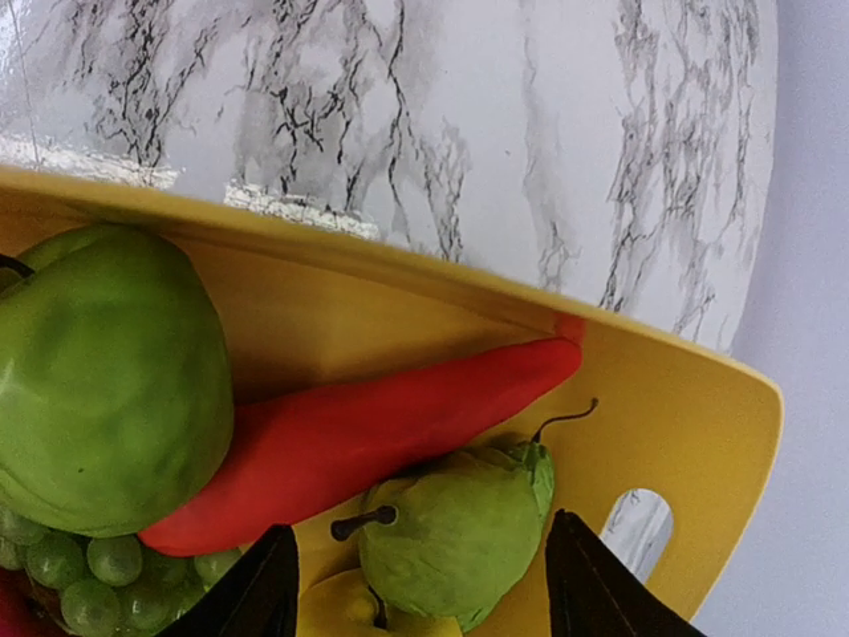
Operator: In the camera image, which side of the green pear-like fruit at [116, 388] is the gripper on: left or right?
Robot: Right.
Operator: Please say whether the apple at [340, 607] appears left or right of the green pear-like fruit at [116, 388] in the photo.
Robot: Right.
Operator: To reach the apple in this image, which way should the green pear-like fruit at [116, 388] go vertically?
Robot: Down.
